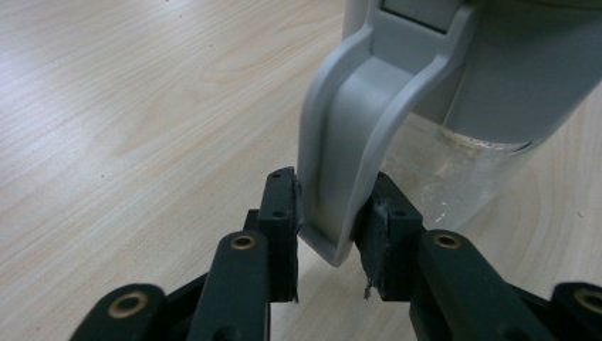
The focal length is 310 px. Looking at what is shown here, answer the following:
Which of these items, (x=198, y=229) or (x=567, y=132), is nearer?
(x=198, y=229)

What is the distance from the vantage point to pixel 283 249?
75 millimetres

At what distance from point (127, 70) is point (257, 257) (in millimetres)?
211

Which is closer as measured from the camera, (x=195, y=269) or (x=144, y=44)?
(x=195, y=269)

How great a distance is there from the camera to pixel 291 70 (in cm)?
21.5

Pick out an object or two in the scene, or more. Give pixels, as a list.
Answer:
- jug (453, 78)

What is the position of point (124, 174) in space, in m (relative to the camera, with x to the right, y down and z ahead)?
(-0.093, 0.002, 0.162)

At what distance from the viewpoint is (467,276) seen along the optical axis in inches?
2.26

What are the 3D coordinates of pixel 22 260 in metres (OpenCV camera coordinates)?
(-0.122, 0.039, 0.133)

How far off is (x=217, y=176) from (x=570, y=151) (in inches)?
7.57

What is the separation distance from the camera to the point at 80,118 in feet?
0.615

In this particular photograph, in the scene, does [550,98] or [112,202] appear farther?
[112,202]

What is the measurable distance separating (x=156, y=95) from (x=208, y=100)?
35mm

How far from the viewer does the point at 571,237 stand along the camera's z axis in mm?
138

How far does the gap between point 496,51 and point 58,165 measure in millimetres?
201

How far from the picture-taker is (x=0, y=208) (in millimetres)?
150

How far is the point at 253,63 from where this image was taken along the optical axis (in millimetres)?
221

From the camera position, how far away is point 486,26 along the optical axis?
63 millimetres
